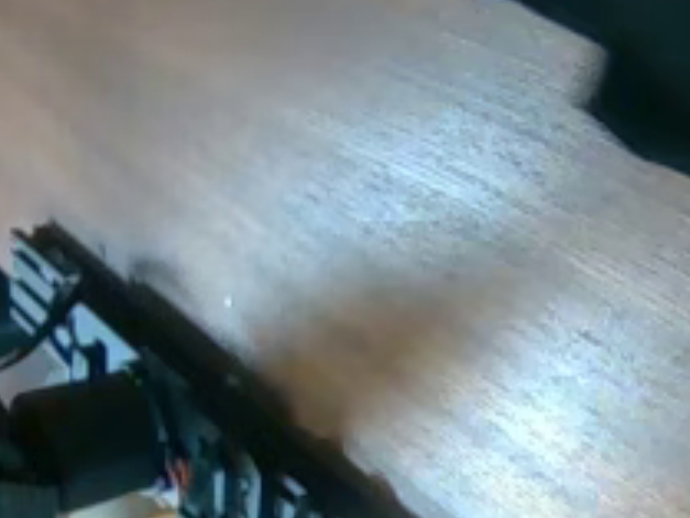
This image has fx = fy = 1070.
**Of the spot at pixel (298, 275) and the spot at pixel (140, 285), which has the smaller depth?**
The spot at pixel (298, 275).

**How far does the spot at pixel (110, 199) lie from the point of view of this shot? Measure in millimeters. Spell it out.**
Six hundred fifty millimetres.

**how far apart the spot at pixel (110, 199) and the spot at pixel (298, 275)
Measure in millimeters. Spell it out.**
One hundred eighty-six millimetres.

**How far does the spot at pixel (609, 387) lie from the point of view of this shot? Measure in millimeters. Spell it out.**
Three hundred fifty-five millimetres.

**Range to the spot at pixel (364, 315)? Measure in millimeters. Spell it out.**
Four hundred sixty-seven millimetres.

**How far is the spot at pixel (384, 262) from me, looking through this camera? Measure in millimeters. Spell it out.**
Four hundred forty-eight millimetres.

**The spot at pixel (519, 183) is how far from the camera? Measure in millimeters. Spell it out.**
Three hundred seventy-six millimetres.

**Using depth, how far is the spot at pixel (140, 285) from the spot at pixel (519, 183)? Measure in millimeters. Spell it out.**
Three hundred eighteen millimetres.

